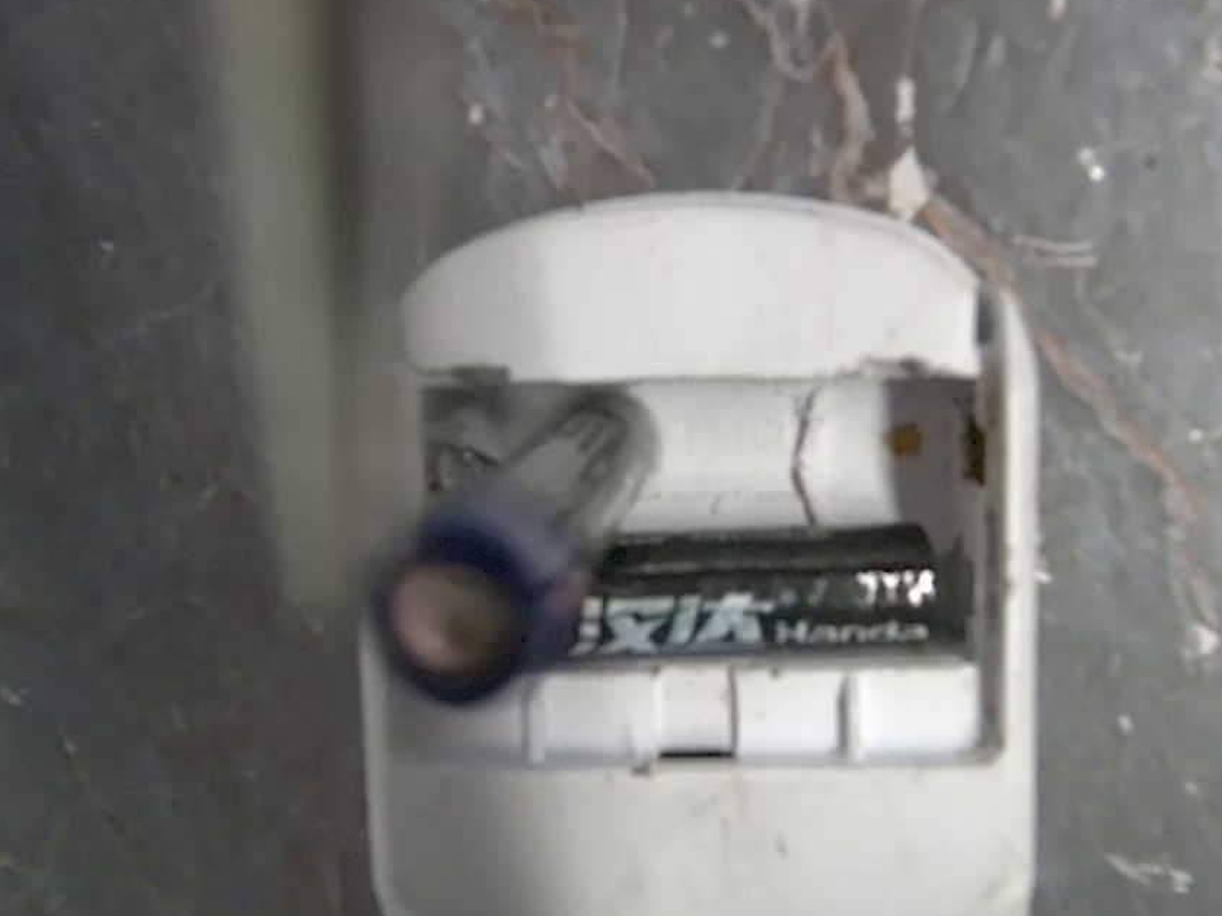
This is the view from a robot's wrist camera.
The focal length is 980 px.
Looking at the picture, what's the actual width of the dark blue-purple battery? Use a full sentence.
The true width of the dark blue-purple battery is 14 mm.
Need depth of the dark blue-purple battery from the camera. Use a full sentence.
The image puts the dark blue-purple battery at a depth of 77 mm.
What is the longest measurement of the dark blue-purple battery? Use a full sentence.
The length of the dark blue-purple battery is about 25 mm.
